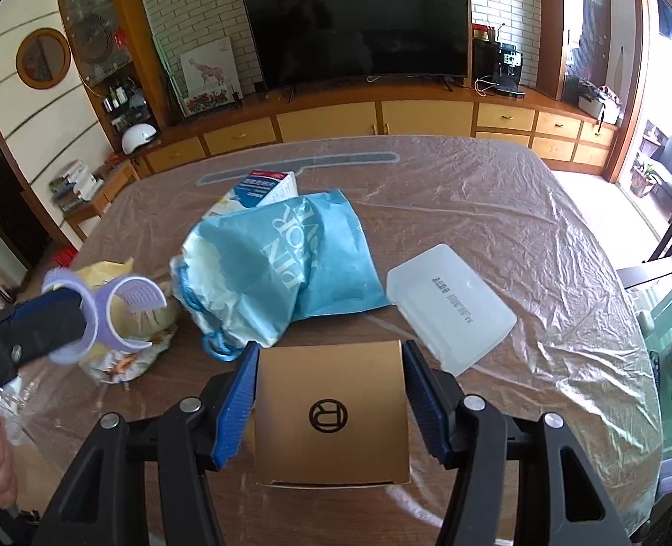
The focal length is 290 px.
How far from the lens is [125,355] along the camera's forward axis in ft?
0.521

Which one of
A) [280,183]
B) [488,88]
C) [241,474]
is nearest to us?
[241,474]

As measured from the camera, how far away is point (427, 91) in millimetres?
1317

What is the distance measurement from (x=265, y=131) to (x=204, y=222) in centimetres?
153.9

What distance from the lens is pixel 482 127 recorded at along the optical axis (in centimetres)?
140.9

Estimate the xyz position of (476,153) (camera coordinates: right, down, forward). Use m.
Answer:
(0.181, -0.155, 0.318)

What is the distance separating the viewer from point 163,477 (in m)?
0.044

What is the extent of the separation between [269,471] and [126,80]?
97.92 inches

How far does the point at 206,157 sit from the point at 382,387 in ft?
6.069

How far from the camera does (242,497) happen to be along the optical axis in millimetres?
128

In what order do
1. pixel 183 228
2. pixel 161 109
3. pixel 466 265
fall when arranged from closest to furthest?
pixel 466 265 → pixel 183 228 → pixel 161 109

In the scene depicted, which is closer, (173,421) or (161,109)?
(173,421)

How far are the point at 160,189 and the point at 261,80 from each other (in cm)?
178.5

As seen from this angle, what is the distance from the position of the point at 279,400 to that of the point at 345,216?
132 millimetres

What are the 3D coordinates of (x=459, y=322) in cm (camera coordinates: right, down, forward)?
(7.3, 2.9, 15.9)

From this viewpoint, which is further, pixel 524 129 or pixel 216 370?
pixel 524 129

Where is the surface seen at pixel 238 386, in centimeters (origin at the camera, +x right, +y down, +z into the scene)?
(-3.2, 3.7, 8.5)

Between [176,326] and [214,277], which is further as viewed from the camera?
[176,326]

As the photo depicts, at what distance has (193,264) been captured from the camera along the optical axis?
0.165 metres

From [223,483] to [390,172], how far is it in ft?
1.063

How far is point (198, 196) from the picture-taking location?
13.03 inches

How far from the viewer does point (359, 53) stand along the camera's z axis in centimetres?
127.9

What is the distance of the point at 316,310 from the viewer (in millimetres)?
185
